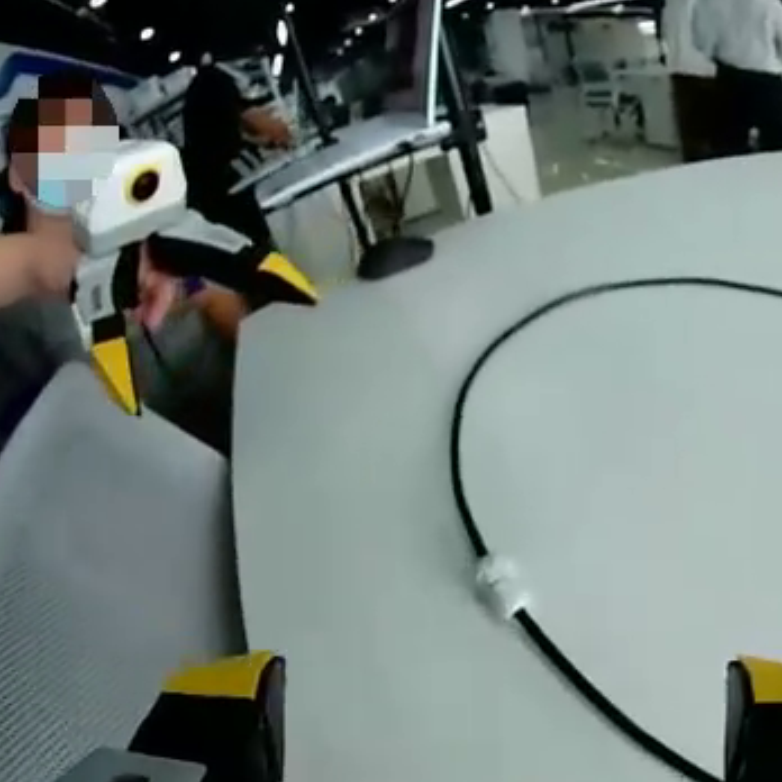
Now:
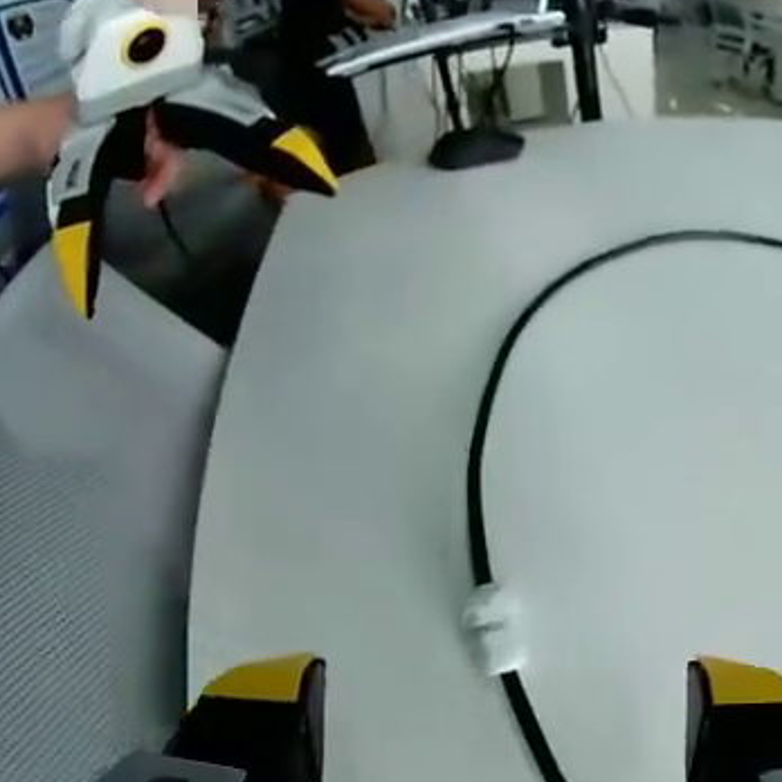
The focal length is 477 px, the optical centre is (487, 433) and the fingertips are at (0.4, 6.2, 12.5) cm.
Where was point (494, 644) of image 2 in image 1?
[502, 593]
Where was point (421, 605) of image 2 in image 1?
[439, 584]
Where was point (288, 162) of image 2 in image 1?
[274, 282]
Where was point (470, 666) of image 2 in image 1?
[488, 616]
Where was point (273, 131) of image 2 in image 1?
[255, 257]
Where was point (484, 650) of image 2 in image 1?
[497, 602]
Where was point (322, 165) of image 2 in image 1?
[303, 281]
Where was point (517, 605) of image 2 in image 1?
[513, 563]
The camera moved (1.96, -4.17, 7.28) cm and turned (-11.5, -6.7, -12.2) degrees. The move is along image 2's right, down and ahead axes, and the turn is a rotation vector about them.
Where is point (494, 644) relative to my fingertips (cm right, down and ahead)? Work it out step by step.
Same point in image 1: (502, 593)
Lens distortion: small
Corrected for the turn = (502, 593) rotated by (11.5, 6.7, 12.2) degrees = (533, 499)
Disparity in y = 499 - 644 = -145 px
Pixels from centre = 499 - 433 = 66 px
Depth = (focal length * move down - pixels from centre * move ahead) / disparity = (477 * (-4.17) - 66 * 7.28) / (-145) = (-1989.09 - 480.48) / (-145) = -2469.57 / (-145) = 17.0 cm
Right of the camera ~ 0.3 cm
Down from the camera ~ 8.1 cm
Offset = (right, down, depth) - fingertips = (0.3, 8.1, 17.0) - (0.4, 6.2, 12.5) = (-0.1, 1.9, 4.5) cm
Would the fingertips close on that exact spot? no
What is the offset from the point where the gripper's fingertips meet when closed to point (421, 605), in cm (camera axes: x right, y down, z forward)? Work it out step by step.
Same point in image 1: (439, 584)
Lens distortion: small
Corrected for the turn = (439, 584) rotated by (11.5, 6.7, 12.2) degrees = (476, 477)
Disparity in y = 477 - 605 = -128 px
Pixels from centre = 477 - 433 = 44 px
Depth = (focal length * move down - pixels from centre * move ahead) / disparity = (477 * (-4.17) - 44 * 7.28) / (-128) = (-1989.09 - 320.32) / (-128) = -2309.41 / (-128) = 18.0 cm
Right of the camera ~ -2.6 cm
Down from the camera ~ 6.9 cm
Offset = (right, down, depth) - fingertips = (-2.6, 6.9, 18.0) - (0.4, 6.2, 12.5) = (-3.0, 0.7, 5.5) cm
Would the fingertips close on that exact spot? no
